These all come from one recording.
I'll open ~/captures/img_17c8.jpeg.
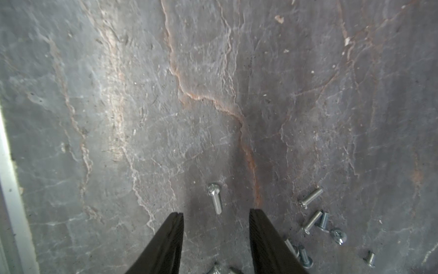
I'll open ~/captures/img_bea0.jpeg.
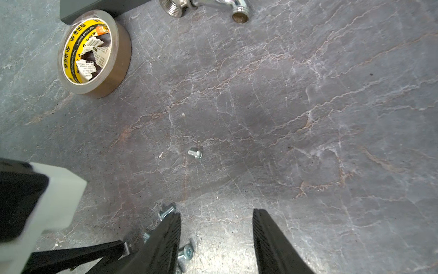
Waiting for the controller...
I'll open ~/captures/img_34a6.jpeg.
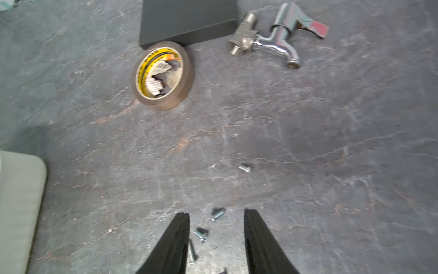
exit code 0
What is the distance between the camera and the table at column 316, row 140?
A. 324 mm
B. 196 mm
B
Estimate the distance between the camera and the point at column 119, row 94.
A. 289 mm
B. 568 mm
A
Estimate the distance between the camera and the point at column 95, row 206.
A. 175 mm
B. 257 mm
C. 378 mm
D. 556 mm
B
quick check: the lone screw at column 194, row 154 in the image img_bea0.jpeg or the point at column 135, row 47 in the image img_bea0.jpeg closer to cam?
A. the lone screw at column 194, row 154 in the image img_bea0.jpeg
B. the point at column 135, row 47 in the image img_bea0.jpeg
A
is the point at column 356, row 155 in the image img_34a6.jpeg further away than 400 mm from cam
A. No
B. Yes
A
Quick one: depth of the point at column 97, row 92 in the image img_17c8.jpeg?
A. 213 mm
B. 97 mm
B
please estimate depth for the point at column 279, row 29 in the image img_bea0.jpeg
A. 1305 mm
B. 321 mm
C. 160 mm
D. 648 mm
C
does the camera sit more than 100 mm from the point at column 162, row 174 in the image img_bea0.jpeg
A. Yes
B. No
A
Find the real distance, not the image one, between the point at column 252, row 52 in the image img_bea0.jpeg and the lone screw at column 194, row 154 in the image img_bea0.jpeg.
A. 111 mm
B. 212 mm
A
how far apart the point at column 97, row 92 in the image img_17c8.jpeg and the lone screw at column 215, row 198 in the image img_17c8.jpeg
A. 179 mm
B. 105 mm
B
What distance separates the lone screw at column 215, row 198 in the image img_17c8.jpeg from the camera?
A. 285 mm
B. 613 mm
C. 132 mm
C
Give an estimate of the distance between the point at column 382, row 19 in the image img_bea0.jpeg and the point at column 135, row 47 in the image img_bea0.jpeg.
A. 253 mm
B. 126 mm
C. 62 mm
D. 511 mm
A
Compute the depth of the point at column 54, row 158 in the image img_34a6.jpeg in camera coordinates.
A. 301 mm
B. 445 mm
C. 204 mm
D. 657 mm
A
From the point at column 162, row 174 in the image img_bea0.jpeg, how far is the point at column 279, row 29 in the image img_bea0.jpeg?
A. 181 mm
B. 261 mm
A
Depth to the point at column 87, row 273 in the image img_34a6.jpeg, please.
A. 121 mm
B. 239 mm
B
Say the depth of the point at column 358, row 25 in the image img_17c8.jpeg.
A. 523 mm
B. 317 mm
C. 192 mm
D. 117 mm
D
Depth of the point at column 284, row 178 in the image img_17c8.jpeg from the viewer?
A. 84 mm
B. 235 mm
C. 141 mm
C
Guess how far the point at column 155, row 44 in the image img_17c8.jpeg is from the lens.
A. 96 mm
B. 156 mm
A
